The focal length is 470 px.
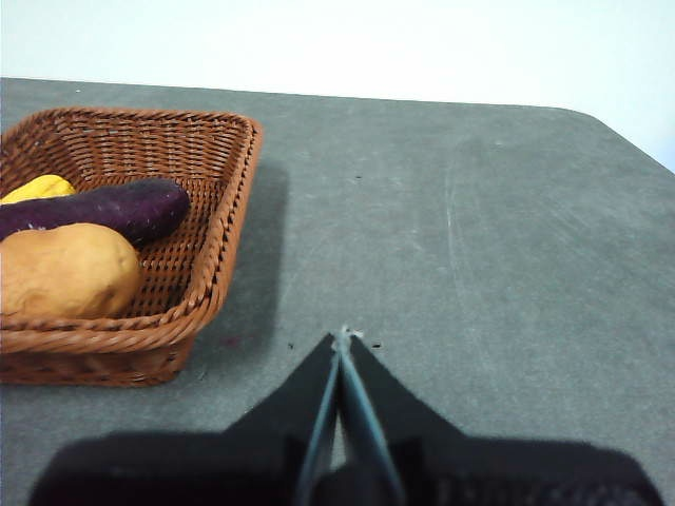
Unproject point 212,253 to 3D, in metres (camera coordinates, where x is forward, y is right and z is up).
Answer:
(0.252, -0.071, -0.001)

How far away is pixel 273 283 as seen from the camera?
34.0cm

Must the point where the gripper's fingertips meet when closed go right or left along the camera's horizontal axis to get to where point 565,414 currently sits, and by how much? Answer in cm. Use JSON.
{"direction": "right", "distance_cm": 12.2}

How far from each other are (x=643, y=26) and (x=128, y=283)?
29.51 inches

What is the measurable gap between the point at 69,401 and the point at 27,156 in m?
0.217

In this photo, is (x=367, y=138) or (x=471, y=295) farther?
(x=367, y=138)

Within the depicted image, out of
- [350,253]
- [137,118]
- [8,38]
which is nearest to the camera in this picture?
[350,253]

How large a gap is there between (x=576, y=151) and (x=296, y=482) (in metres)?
0.637

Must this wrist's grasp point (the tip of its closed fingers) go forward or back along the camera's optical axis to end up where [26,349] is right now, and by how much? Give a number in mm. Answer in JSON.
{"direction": "forward", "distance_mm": 65}

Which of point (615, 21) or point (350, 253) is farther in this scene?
point (615, 21)

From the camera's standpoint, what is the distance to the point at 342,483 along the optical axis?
134 millimetres

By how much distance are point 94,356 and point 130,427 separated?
0.043m

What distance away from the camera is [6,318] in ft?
0.666

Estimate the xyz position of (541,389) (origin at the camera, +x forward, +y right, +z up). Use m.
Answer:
(0.279, 0.114, -0.081)

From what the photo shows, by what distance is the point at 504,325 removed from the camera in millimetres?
323

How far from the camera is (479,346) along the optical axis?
30.4cm

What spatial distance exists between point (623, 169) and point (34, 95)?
0.744 meters

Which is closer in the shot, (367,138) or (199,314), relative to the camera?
(199,314)

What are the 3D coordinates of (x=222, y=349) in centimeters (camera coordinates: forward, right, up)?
(28.5, -7.4, -5.9)

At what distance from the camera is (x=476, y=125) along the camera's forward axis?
26.15 inches

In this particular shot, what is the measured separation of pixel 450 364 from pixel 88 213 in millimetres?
235

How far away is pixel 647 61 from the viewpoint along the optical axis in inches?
27.26

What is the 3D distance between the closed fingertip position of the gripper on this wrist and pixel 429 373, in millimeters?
163

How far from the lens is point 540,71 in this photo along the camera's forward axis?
0.697 meters

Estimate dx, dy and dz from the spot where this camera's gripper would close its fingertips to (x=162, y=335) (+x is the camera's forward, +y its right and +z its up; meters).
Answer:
(0.076, -0.080, -0.011)

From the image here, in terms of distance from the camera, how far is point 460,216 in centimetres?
44.2

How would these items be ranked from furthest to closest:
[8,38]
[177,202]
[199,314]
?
[8,38] > [177,202] > [199,314]
